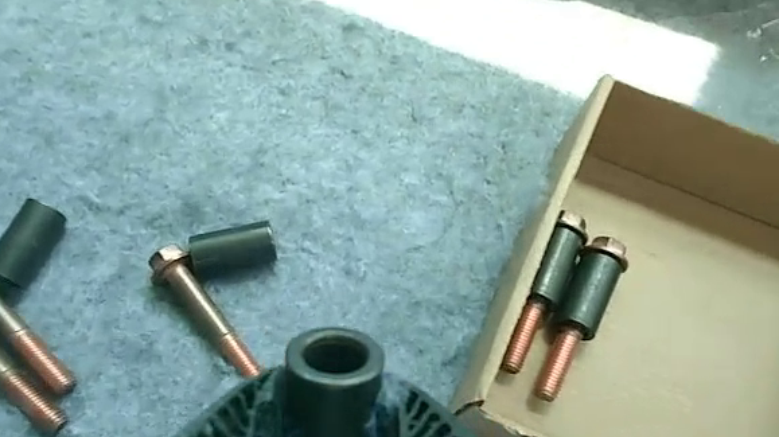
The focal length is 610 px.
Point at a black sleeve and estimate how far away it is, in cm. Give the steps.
Pixel: (332, 436)
Edge pixels: (286, 420), (373, 427)
Size in the image = √((373 − 286)² + (427 − 420)²) = 87 px
Real size ≈ 1.7 cm
Depth = focal length × real size / size in the image = 610 × 1.7 / 87 = 11.9 cm
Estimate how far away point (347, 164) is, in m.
0.286
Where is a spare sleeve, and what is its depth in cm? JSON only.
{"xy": [27, 241], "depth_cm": 24.6}
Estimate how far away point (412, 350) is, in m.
0.253
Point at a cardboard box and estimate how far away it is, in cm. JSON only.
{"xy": [692, 152], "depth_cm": 26.7}
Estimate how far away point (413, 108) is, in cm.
30.2
